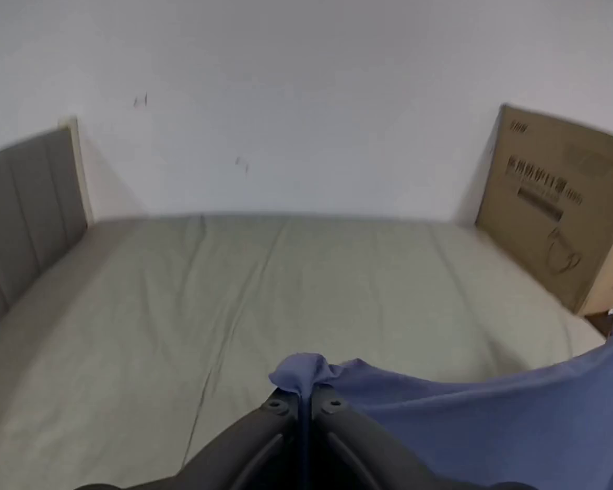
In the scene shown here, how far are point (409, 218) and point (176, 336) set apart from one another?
88.9 cm

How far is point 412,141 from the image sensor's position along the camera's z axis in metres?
0.944

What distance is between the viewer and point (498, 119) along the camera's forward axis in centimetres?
91.9

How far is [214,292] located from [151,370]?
0.226 m

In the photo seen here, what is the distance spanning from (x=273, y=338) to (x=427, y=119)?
86.5 cm

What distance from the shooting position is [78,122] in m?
0.772

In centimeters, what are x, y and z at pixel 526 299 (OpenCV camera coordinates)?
(58.9, 13.5, 64.5)

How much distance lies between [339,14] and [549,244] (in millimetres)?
944

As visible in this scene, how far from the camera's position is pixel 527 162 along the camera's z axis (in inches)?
31.64

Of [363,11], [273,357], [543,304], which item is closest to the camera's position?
[273,357]

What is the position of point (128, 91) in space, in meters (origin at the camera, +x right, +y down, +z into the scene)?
(-0.563, -0.505, 0.764)

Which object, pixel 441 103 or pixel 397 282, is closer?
pixel 397 282

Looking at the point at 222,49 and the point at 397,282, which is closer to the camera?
the point at 397,282

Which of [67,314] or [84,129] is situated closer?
[67,314]

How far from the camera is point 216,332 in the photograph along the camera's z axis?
0.500 m

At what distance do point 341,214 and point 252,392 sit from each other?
2.464 feet

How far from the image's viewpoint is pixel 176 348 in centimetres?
45.4

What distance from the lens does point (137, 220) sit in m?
0.924

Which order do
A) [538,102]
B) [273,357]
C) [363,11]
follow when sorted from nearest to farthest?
[273,357] → [363,11] → [538,102]

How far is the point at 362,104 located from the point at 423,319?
0.680m

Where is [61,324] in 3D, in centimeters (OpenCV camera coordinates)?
(-50.5, 15.5, 45.9)

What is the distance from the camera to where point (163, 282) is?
61.6 cm

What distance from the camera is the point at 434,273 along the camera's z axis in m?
0.725
